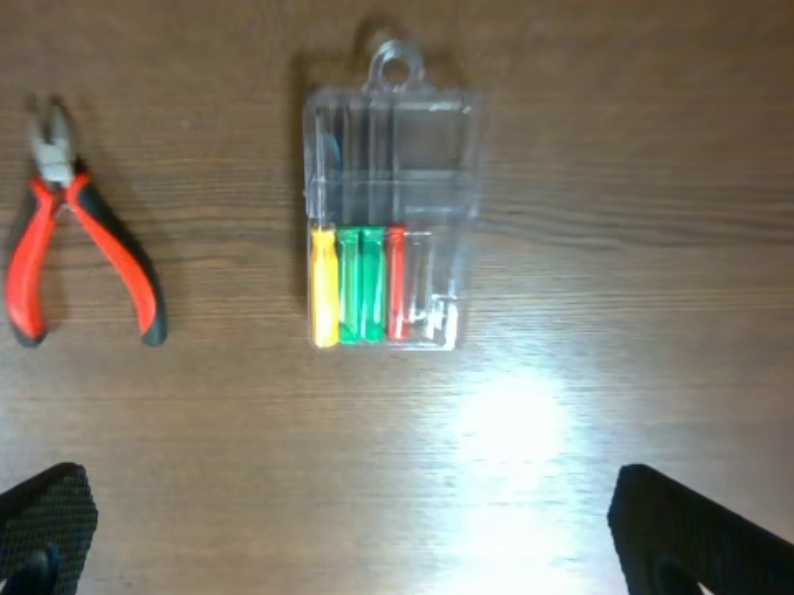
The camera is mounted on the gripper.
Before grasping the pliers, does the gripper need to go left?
Yes.
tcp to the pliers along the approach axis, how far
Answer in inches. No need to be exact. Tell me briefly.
About 6 in.
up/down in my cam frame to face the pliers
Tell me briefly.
Up, as the camera sees it.
